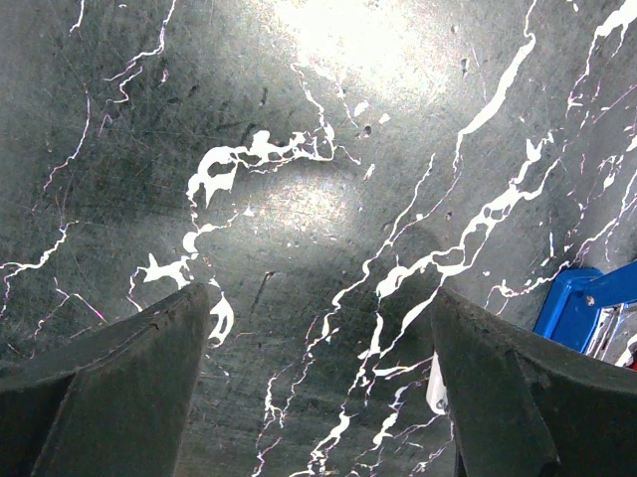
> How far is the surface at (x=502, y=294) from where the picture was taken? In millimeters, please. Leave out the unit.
249
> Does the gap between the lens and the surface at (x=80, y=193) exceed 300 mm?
no
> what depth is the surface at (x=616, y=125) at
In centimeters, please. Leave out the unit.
21.3
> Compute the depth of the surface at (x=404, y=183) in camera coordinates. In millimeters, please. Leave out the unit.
200
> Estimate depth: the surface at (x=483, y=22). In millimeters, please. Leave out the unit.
174
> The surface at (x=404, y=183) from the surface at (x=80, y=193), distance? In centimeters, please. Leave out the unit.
13.7
